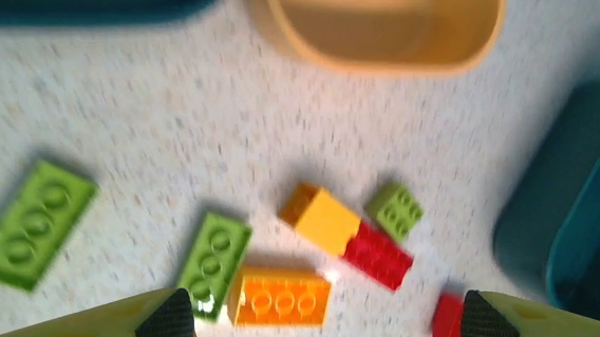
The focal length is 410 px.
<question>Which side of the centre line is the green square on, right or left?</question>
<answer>right</answer>
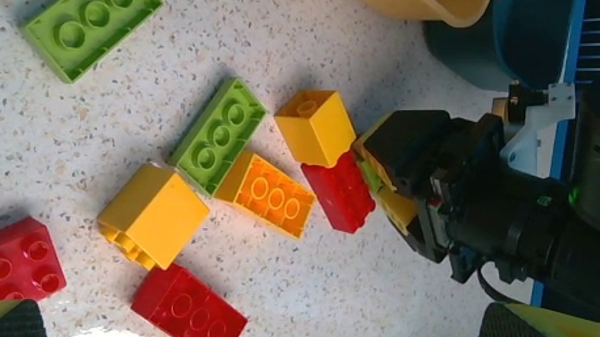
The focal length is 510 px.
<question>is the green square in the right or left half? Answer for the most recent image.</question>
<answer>left</answer>
